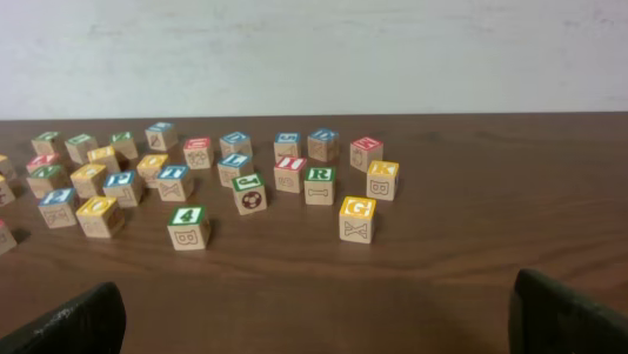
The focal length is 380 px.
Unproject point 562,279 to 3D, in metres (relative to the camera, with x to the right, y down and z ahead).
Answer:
(0.200, 0.082, 0.308)

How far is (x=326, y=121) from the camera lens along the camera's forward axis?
0.597m

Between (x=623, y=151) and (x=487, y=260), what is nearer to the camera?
(x=487, y=260)

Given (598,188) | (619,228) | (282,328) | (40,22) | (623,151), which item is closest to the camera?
(282,328)

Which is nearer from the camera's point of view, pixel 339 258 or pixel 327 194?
pixel 339 258

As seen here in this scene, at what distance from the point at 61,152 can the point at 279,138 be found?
327 millimetres

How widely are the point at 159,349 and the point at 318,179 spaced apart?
0.210m

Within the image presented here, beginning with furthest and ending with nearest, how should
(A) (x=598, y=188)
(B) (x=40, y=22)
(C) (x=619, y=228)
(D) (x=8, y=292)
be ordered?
(B) (x=40, y=22) → (A) (x=598, y=188) → (C) (x=619, y=228) → (D) (x=8, y=292)

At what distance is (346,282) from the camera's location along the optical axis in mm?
318

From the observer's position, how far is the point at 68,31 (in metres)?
0.589

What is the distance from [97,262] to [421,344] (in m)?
0.293

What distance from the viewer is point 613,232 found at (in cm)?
35.1

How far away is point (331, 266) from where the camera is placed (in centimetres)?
33.5

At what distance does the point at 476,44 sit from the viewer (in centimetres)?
54.8

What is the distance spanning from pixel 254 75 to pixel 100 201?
0.310 meters

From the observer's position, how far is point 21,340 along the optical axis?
67 millimetres

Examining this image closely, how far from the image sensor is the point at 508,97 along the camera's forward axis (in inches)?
22.96

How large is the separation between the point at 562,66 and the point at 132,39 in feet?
2.132

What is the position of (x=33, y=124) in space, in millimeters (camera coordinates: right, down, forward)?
(-496, -94, 661)

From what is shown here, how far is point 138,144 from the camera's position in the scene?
22.28 inches

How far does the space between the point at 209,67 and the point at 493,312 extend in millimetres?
514

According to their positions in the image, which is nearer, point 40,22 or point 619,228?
point 619,228

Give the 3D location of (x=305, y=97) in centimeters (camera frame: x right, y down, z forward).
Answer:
(-1.4, -12.8, 61.1)
